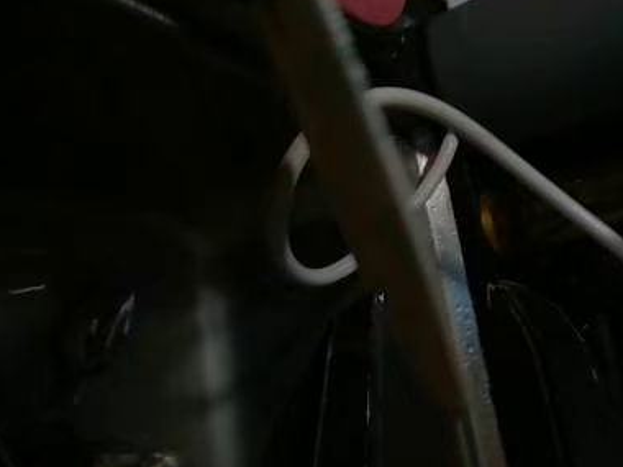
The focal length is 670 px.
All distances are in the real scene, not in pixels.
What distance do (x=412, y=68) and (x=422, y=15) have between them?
5.3 cm

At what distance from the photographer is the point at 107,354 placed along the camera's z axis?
44.4 centimetres

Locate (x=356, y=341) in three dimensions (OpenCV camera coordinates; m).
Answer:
(0.006, 0.015, 0.091)

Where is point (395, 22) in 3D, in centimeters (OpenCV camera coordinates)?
(5.5, -13.8, 42.0)

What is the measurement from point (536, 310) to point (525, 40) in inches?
14.61

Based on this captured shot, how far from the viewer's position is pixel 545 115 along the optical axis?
42.5 centimetres

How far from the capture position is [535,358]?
8.4cm

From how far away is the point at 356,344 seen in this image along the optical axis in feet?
0.30

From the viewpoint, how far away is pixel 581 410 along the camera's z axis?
7.4 centimetres

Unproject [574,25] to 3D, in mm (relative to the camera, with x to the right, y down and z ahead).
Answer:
(170, -135, 401)

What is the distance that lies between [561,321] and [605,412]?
21mm

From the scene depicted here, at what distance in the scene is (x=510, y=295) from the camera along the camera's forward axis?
101 mm

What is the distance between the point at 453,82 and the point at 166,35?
0.24m

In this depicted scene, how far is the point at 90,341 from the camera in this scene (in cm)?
43.7

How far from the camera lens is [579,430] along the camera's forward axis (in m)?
0.07

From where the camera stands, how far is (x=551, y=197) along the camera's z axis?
35.0cm
